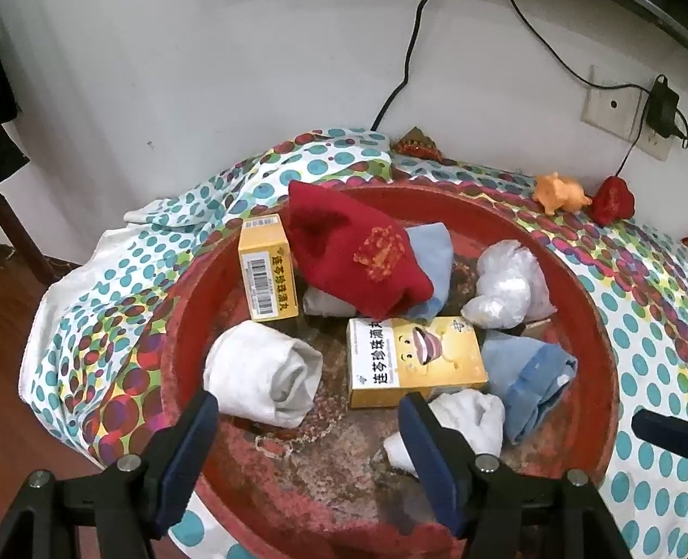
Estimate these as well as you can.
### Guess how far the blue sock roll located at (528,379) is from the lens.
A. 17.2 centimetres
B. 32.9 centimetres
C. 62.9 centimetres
A.

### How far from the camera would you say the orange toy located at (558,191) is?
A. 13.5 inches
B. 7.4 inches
A.

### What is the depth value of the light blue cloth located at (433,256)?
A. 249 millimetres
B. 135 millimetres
A.

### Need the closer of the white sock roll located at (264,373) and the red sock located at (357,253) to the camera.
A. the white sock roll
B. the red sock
A.

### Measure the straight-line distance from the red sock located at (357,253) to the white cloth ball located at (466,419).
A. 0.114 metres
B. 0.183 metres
A.

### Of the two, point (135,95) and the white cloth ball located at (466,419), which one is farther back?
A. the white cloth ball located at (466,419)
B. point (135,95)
B.

